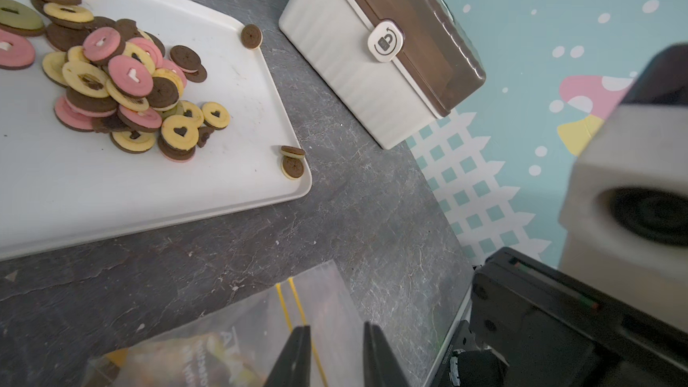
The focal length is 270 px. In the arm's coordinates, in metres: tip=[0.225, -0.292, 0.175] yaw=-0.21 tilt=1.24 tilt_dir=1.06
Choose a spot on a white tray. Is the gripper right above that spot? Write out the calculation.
White tray: at (47, 188)
Where the gripper would land: (186, 375)
Gap right in the image: about -0.123 m
Gap up in the image: about 0.094 m
Image right, in the arm's axes = (cos(yaw), sin(yaw)) = (cos(-0.21), sin(-0.21)) = (0.978, -0.208)
Image up, in the arm's axes = (-sin(yaw), cos(yaw)) = (0.208, 0.978)
Move = gap right * image right + gap up * image up = -0.123 * (0.978, -0.208) + 0.094 * (0.208, 0.978) = (-0.101, 0.118) m
New position = tip + move = (0.225, -0.292) + (-0.101, 0.118) = (0.124, -0.174) m
Length of the move = sqrt((-0.101)^2 + 0.118^2) = 0.155 m
Lined up (within 0.02 m)? 0.155 >= 0.02, so no
